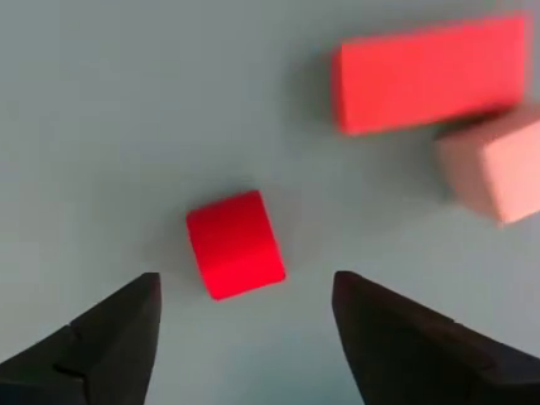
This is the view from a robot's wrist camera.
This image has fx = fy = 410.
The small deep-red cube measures 30 millimetres across.
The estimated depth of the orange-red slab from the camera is 138 millimetres.
